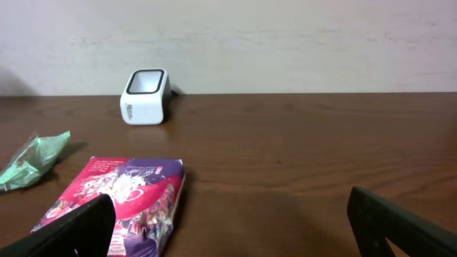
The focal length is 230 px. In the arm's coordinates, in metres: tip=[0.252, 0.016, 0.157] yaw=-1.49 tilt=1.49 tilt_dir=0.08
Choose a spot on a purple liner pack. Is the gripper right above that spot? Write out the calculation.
Purple liner pack: at (141, 182)
Spot straight below the gripper: below the picture
Gap right in the picture ≈ -0.100 m
Gap up in the picture ≈ 0.129 m
Picture right, in the arm's axes = (cos(yaw), sin(yaw)) = (cos(-1.49), sin(-1.49)) = (0.081, -0.997)
Picture up, in the arm's axes = (-sin(yaw), cos(yaw)) = (0.997, 0.081)
Move = gap right × picture right + gap up × picture up = -0.100 × (0.081, -0.997) + 0.129 × (0.997, 0.081) = (0.121, 0.110) m
New position = tip + move = (0.252, 0.016) + (0.121, 0.110) = (0.373, 0.126) m
Distance to move = √(0.121² + 0.110²) = 0.164 m
Lined up (within 0.02 m)? 0.164 ≥ 0.02, so no
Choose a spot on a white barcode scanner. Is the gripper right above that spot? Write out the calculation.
White barcode scanner: at (146, 95)
Spot straight below the gripper: below the picture
Gap right in the picture ≈ -0.168 m
Gap up in the picture ≈ 0.377 m
Picture right, in the arm's axes = (cos(yaw), sin(yaw)) = (cos(-1.49), sin(-1.49)) = (0.081, -0.997)
Picture up, in the arm's axes = (-sin(yaw), cos(yaw)) = (0.997, 0.081)
Move = gap right × picture right + gap up × picture up = -0.168 × (0.081, -0.997) + 0.377 × (0.997, 0.081) = (0.362, 0.198) m
New position = tip + move = (0.252, 0.016) + (0.362, 0.198) = (0.614, 0.214) m
Distance to move = √(0.362² + 0.198²) = 0.413 m
Lined up (within 0.02 m)? 0.413 ≥ 0.02, so no
